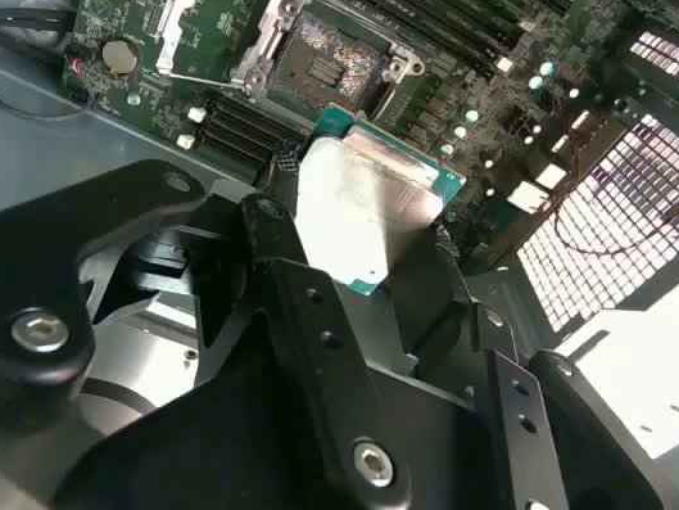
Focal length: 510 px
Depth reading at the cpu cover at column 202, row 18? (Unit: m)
0.287
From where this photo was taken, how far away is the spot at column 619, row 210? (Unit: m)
0.277
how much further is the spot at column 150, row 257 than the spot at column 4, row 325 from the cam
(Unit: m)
0.044
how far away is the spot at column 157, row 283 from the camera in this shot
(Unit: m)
0.107
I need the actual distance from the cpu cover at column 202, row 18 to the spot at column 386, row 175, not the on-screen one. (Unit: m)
0.202
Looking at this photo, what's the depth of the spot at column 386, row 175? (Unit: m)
0.147
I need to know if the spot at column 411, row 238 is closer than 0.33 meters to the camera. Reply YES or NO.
YES
